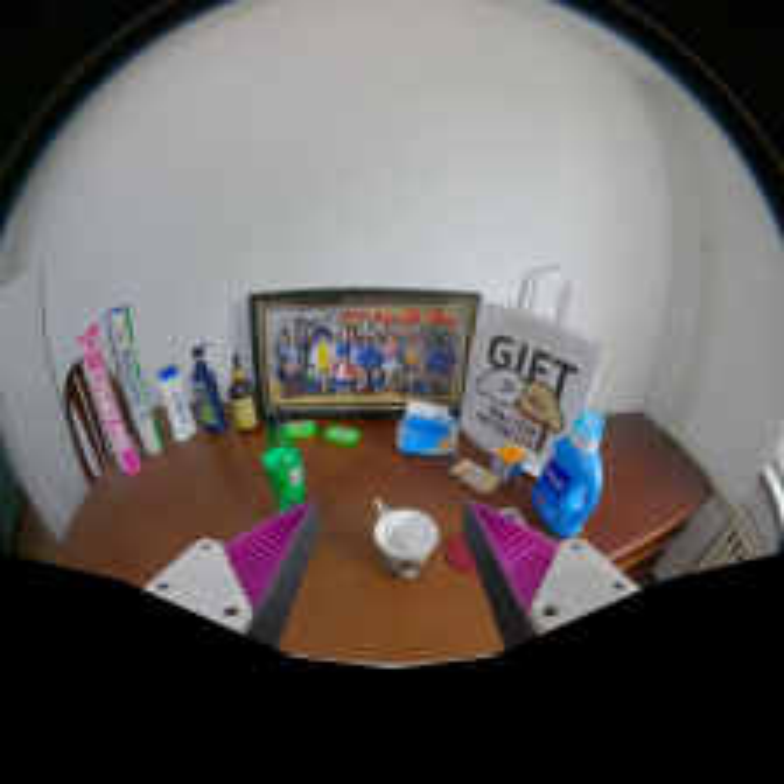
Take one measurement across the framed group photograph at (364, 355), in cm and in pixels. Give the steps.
True size ≈ 33.1 cm
Edge pixels: (363, 291), (365, 414)
Size in the image = √((365 - 363)² + (414 - 291)²) = 123 px
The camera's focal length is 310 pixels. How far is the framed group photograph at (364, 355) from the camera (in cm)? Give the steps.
Depth = focal length × true size / size in the image = 310 × 33.1 / 123 = 83.4 cm
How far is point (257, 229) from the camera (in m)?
0.68
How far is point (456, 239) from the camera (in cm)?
75.2
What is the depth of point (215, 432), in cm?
74.6
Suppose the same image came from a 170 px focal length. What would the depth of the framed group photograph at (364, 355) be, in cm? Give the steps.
Depth = focal length × true size / size in the image = 170 × 33.1 / 123 = 45.7 cm
